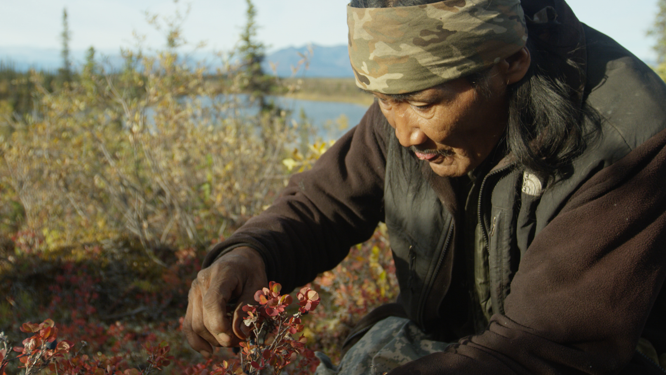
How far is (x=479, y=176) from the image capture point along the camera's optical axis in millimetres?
1896

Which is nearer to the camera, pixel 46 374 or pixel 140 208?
pixel 46 374

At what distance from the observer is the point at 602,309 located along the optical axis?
1.49 m

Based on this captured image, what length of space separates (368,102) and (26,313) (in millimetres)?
3296

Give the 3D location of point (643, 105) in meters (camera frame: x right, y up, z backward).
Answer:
(0.88, 0.24, -1.59)

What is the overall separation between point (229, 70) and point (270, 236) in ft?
13.4

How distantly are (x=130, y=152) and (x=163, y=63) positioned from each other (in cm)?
96

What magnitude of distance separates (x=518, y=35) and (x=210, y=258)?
1255 millimetres

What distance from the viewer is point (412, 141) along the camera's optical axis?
1759mm

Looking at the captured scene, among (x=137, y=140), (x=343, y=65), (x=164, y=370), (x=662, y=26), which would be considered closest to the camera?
(x=343, y=65)

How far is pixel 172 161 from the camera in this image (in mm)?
5012

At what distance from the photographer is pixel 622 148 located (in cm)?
157

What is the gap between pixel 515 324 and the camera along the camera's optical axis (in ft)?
5.05

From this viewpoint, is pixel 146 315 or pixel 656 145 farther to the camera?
pixel 146 315

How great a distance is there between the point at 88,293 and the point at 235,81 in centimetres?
255

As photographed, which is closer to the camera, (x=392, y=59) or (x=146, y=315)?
(x=392, y=59)

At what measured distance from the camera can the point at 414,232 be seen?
2080 millimetres

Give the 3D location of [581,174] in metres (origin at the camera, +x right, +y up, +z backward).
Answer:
(0.71, 0.04, -1.60)

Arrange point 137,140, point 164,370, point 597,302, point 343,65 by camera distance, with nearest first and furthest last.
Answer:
point 597,302
point 343,65
point 164,370
point 137,140

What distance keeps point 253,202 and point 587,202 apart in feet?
12.4

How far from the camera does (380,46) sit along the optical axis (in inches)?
63.9

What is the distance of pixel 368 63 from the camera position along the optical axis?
5.48 ft

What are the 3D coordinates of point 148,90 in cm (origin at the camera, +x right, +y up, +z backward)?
(-176, 92, -498)
